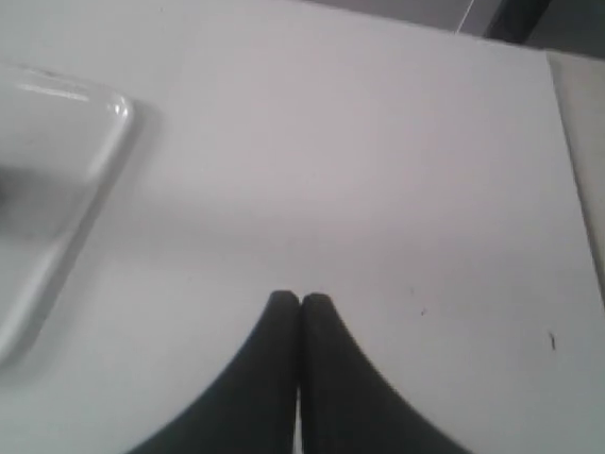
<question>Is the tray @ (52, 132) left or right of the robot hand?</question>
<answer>left</answer>
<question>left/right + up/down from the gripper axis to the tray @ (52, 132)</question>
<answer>left: 21.4 cm, then down: 3.7 cm</answer>
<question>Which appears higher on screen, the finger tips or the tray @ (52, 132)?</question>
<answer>the tray @ (52, 132)</answer>
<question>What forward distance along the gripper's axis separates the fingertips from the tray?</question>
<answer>approximately 35.6 cm</answer>
